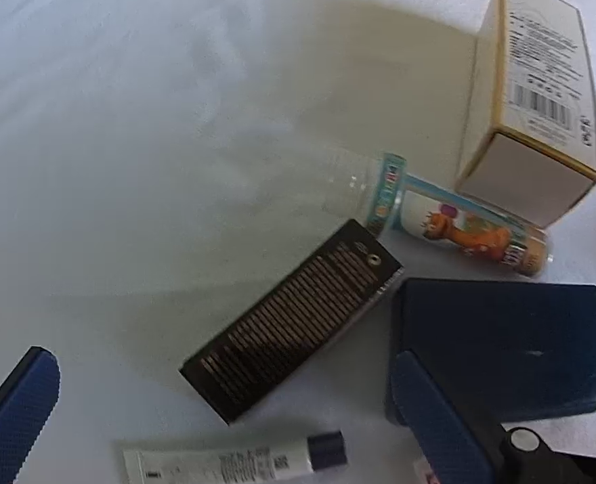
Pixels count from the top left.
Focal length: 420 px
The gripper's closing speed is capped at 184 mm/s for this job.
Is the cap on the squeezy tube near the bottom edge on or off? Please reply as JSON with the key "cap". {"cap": "on"}
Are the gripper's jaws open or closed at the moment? Open, jaws wide apart
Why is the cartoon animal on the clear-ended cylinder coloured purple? The cartoon animal is actually orange, not purple.
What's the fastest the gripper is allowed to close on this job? 184 mm/s
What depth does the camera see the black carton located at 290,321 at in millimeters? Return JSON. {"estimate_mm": 124}
